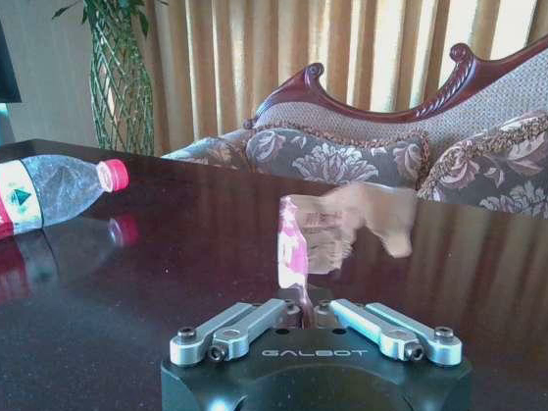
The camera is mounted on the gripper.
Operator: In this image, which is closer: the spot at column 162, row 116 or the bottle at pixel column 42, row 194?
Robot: the bottle at pixel column 42, row 194
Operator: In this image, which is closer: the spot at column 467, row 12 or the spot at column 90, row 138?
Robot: the spot at column 467, row 12
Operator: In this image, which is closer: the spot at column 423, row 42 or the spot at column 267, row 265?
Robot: the spot at column 267, row 265
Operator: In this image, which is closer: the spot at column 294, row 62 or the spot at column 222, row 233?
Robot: the spot at column 222, row 233
